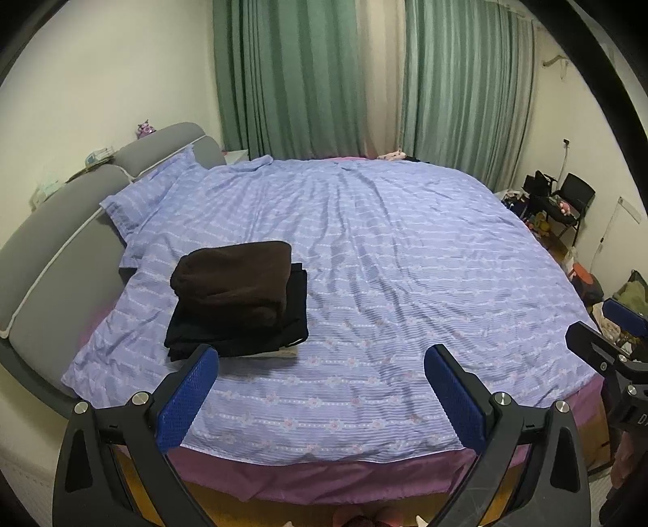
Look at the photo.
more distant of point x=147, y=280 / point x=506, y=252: point x=506, y=252
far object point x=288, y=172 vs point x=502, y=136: point x=502, y=136
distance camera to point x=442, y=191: 1.187 meters
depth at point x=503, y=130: 1.799 meters
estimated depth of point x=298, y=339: 0.490 meters
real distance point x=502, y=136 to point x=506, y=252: 2.150 meters
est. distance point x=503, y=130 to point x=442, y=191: 1.804 meters
